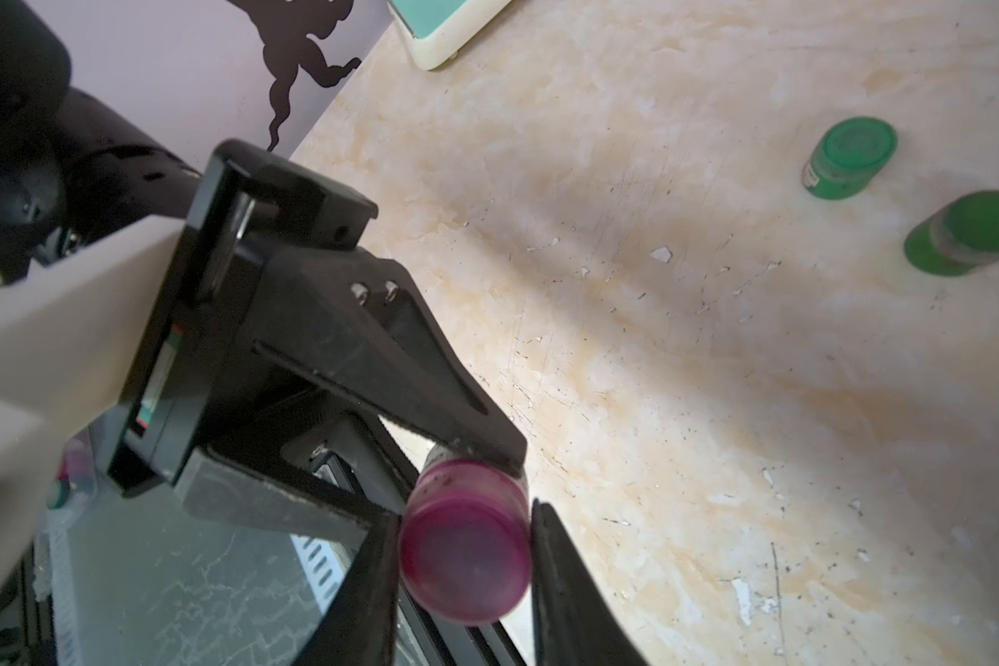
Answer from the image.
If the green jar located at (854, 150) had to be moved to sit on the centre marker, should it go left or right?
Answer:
Left
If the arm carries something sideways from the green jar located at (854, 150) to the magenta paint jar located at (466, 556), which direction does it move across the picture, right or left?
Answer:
Left
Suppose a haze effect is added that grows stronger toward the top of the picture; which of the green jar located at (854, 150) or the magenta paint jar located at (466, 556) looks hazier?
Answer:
The green jar
